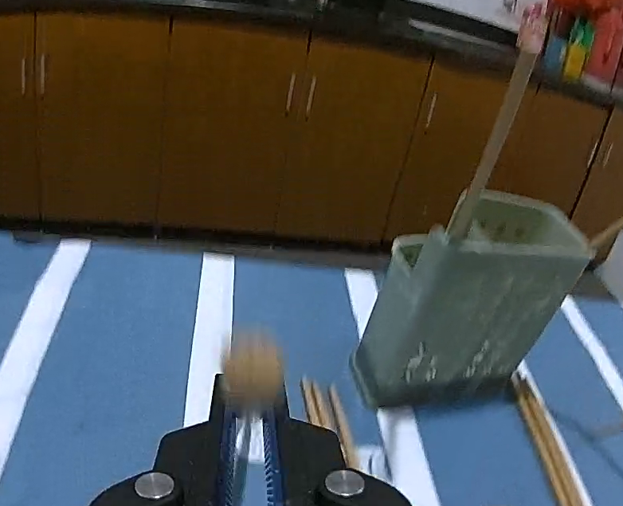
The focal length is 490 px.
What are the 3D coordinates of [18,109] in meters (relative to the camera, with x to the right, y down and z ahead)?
(-0.817, -0.418, 1.175)

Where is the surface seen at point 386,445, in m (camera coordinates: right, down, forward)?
(0.052, 0.126, 0.306)

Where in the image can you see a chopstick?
(252,374)

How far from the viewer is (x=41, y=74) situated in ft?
3.74

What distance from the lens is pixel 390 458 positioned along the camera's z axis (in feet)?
0.97

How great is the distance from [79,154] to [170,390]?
1217 millimetres

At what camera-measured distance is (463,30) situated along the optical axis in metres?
1.85

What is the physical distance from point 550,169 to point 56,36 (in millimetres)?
1662

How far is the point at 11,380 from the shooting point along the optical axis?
0.27 metres

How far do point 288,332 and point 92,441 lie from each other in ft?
0.56

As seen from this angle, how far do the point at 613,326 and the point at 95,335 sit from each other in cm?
54.5

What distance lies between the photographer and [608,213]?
5.957 ft

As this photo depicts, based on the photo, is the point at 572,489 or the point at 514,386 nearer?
the point at 572,489

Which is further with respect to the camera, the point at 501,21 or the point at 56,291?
the point at 501,21

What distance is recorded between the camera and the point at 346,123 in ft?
4.66

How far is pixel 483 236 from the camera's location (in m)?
0.33

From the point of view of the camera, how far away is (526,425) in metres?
0.34
